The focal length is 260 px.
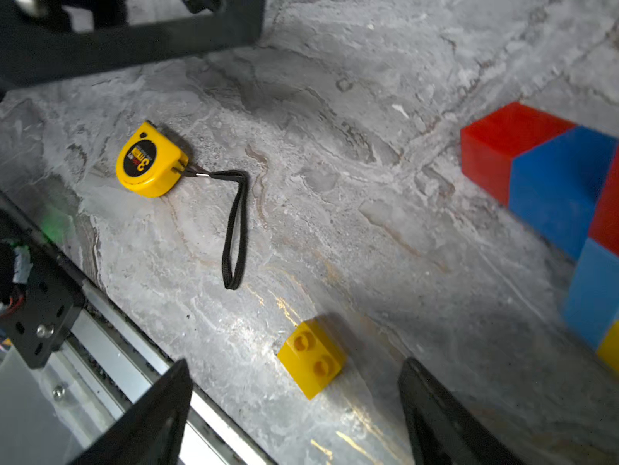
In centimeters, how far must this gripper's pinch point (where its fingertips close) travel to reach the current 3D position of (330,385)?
8.9

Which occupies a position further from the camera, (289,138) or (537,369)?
(289,138)

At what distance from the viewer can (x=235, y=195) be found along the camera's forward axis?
8.63 inches

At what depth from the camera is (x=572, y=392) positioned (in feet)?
0.47

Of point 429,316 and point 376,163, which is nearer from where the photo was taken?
point 429,316

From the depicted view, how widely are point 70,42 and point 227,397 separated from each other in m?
0.20

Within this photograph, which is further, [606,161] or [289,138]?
[289,138]

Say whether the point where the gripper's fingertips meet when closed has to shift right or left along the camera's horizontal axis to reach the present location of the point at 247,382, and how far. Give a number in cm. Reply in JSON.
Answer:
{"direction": "left", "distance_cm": 4.1}

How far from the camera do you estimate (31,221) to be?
0.28 meters

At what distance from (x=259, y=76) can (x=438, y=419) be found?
26.1 cm

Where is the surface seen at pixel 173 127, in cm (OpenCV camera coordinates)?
(-13.8, -9.9, 25.4)

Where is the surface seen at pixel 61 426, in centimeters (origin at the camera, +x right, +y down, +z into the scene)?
(-20.6, 15.0, 20.9)

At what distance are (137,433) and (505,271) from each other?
0.19 meters

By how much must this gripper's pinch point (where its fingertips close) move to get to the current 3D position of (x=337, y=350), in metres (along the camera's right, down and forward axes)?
(0.022, 0.021, 0.073)

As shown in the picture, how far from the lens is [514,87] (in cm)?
18.2

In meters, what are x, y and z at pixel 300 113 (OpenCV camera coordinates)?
(-0.009, -0.095, 0.220)

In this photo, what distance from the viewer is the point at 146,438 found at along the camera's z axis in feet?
0.22

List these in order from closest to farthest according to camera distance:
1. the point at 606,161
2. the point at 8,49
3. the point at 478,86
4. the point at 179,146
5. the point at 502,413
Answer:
the point at 8,49 → the point at 606,161 → the point at 502,413 → the point at 478,86 → the point at 179,146

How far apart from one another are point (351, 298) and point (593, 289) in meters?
0.11

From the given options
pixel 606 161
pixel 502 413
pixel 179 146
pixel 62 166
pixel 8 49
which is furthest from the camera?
pixel 62 166

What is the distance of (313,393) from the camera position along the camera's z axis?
0.502 feet

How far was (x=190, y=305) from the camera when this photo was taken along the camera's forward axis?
20.8 centimetres

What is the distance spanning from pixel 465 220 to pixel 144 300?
256 millimetres

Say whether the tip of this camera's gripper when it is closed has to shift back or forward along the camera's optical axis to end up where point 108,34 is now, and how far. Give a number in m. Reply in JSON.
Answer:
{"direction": "back", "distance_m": 0.024}

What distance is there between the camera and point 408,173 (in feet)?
0.62

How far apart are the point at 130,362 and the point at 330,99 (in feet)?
0.86

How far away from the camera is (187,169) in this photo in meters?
0.24
